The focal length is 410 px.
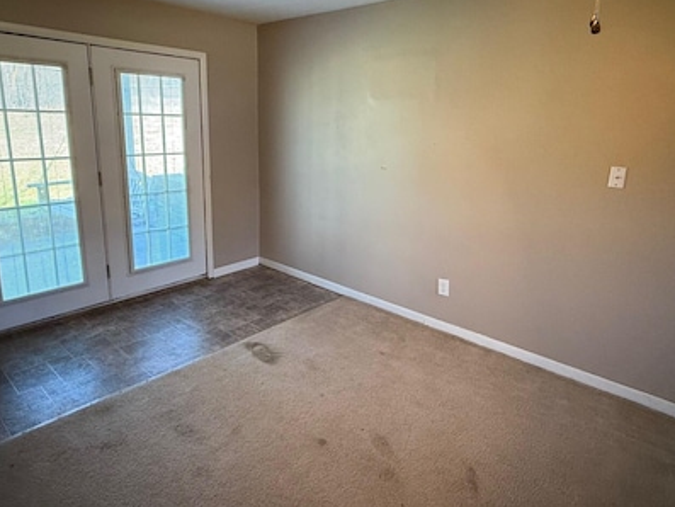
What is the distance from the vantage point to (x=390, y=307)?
11.2ft

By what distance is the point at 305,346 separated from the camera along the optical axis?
289cm

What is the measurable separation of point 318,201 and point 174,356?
5.67ft

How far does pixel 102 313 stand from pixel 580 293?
3340mm

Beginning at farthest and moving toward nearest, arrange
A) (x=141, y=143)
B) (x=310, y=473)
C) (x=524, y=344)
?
(x=141, y=143), (x=524, y=344), (x=310, y=473)

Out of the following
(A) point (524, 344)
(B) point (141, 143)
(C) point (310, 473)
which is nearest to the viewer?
(C) point (310, 473)

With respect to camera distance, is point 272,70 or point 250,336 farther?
point 272,70

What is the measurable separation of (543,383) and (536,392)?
0.37 ft

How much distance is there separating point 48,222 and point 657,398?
395 cm

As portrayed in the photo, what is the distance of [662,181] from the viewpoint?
2.07 m

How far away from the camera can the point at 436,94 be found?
107 inches

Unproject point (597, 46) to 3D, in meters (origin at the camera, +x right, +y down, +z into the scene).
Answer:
(1.38, -1.11, 2.08)

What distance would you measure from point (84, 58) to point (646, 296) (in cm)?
384

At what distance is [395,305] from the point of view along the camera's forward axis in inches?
134

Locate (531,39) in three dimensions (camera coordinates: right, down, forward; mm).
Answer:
(1131, -1252, 2280)

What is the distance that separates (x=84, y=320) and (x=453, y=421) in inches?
105

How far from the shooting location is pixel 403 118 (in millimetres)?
2938

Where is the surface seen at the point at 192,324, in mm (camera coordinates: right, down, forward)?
(-1073, 500, 3155)

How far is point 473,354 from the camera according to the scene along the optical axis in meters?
2.85

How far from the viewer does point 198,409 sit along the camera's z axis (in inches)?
89.4

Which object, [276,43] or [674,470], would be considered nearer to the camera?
[674,470]

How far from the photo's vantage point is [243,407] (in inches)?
90.2
